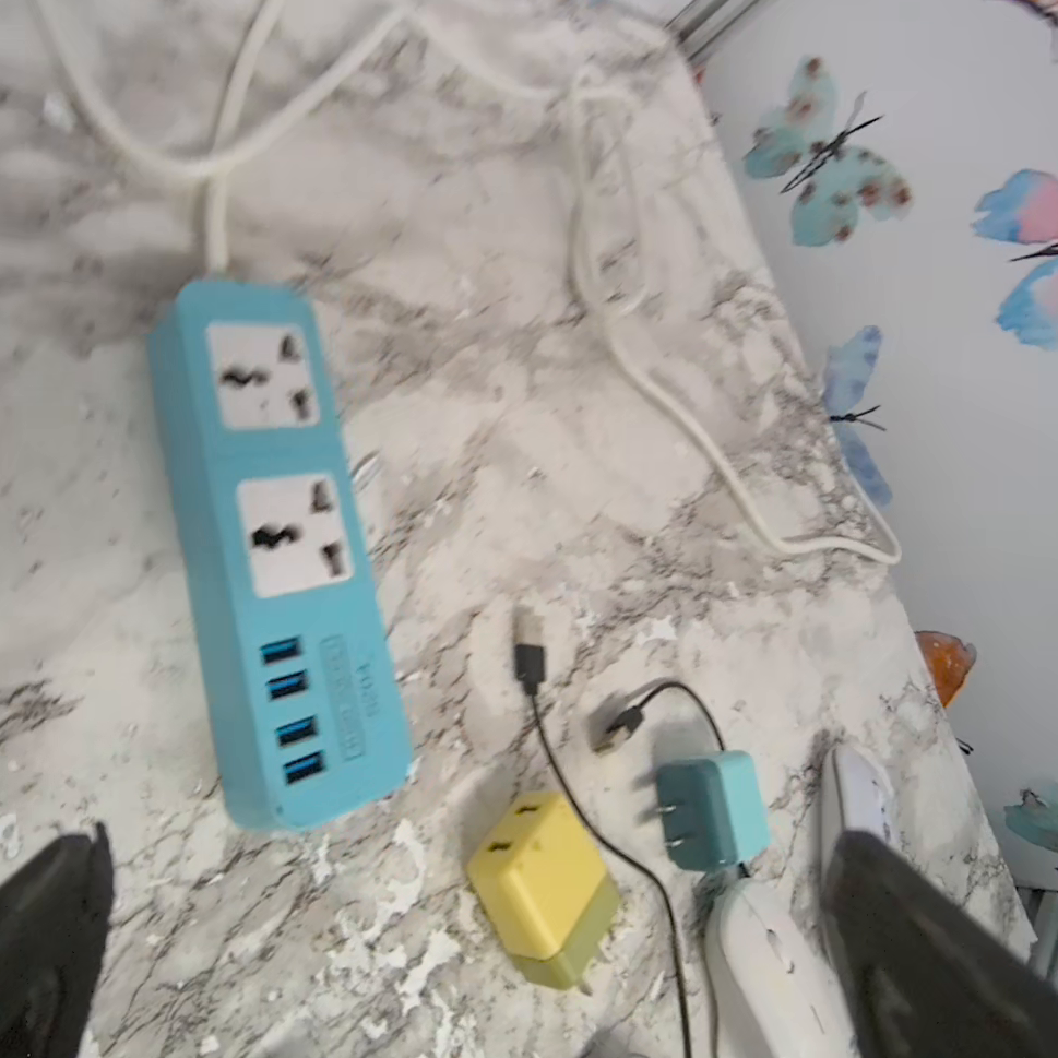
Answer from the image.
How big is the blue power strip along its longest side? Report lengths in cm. 16.0 centimeters
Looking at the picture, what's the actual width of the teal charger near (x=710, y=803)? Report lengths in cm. 4.8 centimeters
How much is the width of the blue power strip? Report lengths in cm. 5.5 centimeters
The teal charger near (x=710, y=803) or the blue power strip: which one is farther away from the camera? the teal charger
